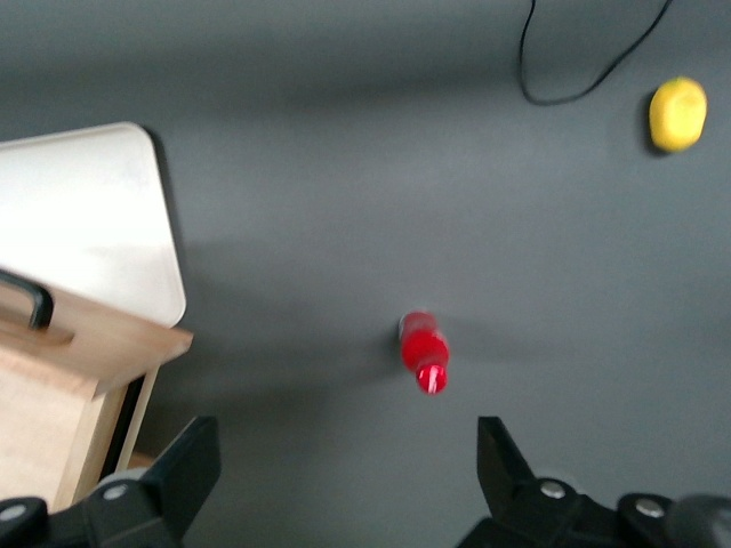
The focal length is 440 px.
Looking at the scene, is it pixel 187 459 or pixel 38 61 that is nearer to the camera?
pixel 187 459

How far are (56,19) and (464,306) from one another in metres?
0.639

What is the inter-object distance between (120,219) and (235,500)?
1.397ft

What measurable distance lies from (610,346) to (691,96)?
1.067 ft

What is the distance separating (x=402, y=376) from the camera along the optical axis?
605 millimetres

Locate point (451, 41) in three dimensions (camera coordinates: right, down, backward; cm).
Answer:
(10.2, -29.4, -55.1)

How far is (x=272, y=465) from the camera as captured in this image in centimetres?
62.3

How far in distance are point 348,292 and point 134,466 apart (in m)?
0.386

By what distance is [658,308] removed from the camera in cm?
59.0

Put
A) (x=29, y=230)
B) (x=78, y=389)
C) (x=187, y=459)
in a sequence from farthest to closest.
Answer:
(x=29, y=230), (x=78, y=389), (x=187, y=459)

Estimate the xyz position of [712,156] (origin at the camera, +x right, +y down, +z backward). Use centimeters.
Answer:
(44.2, -15.3, -56.5)

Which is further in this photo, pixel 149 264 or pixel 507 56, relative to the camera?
pixel 149 264

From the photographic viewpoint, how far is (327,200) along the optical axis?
577mm

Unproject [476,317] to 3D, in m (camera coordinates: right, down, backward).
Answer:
(0.143, 0.058, -0.595)

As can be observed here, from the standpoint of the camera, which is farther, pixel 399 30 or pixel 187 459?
pixel 399 30

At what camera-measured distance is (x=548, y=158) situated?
0.568 meters

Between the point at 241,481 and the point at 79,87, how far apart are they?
0.575 metres

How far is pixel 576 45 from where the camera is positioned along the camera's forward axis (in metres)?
0.549

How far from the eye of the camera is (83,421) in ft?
1.054

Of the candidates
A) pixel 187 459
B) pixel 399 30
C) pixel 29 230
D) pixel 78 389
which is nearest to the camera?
pixel 187 459

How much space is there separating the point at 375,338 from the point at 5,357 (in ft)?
1.318

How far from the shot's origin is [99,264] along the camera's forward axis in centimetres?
59.1

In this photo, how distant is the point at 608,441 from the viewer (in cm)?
61.4
